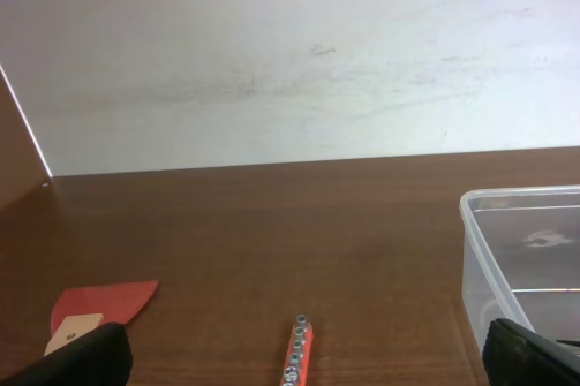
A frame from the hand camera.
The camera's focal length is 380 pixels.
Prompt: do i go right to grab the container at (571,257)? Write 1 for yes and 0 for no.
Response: 1

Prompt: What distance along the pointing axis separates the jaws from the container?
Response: 20 cm

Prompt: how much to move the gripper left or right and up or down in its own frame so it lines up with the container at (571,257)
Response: 22 cm right, 10 cm down

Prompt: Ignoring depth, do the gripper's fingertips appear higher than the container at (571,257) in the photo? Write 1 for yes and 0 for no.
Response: 0

